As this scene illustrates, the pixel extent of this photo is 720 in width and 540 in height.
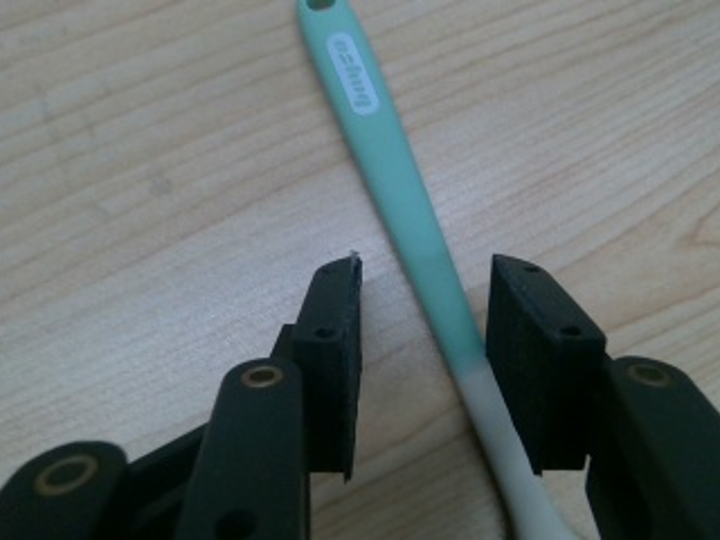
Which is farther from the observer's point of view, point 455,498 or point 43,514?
point 455,498

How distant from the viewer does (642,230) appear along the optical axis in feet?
0.392

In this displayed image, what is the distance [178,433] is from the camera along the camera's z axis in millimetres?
109

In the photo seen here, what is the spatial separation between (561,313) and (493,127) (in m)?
0.068

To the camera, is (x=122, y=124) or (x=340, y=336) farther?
(x=122, y=124)

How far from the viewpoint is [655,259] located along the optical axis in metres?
0.118

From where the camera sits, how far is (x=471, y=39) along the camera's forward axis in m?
0.131

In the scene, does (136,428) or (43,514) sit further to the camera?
(136,428)

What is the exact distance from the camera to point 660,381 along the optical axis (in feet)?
0.213

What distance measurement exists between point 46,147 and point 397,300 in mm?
96

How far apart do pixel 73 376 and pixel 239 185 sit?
5.8 centimetres

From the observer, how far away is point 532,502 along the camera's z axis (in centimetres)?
10.4

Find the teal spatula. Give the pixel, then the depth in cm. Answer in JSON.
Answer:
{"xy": [406, 203], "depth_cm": 11.4}

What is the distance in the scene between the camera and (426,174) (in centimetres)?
12.3

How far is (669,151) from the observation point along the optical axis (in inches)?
4.89

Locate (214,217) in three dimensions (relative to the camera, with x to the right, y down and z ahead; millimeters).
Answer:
(-35, -13, 120)

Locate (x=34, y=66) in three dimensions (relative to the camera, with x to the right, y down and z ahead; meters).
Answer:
(-0.085, -0.053, 0.129)

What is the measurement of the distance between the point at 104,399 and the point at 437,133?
0.102 metres
